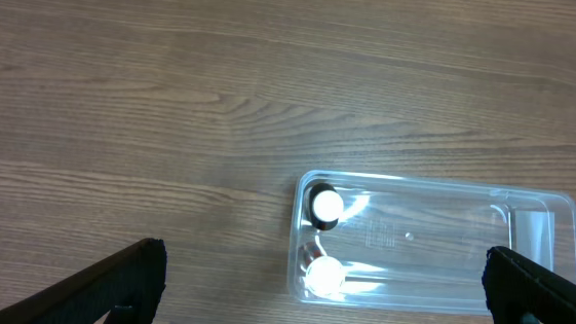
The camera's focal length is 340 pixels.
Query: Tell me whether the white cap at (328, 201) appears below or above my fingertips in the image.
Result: Above.
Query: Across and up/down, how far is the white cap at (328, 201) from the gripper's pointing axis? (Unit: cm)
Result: Right: 0.4 centimetres, down: 12.4 centimetres.
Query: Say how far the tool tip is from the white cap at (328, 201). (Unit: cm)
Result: 23.1 centimetres.
